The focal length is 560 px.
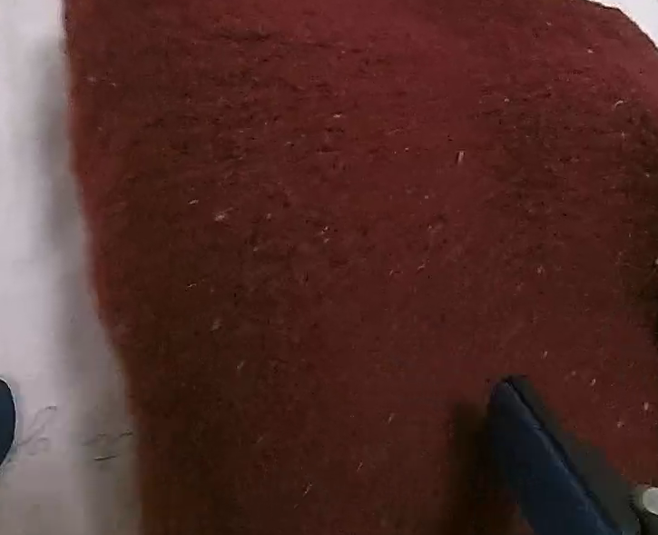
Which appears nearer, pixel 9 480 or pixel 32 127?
pixel 9 480

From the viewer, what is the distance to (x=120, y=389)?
0.148 meters

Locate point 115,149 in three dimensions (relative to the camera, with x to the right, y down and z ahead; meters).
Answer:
(-0.049, -0.027, 0.121)

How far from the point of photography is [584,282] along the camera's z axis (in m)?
0.157

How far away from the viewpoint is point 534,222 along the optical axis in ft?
0.505

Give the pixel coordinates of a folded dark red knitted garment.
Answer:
(362,258)

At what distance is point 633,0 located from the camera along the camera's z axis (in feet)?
1.036

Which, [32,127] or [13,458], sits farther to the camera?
[32,127]

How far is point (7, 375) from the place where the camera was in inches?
5.42

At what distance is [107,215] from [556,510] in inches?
4.47

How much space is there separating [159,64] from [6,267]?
3.07 inches

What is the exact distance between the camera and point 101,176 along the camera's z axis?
12.2 cm

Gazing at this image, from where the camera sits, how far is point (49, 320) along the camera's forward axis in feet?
0.482

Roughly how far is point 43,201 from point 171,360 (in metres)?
0.079

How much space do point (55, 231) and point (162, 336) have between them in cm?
6.6

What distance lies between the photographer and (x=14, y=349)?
0.463 ft

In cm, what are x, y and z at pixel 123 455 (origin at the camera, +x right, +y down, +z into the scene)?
(-5.5, 5.3, 14.2)
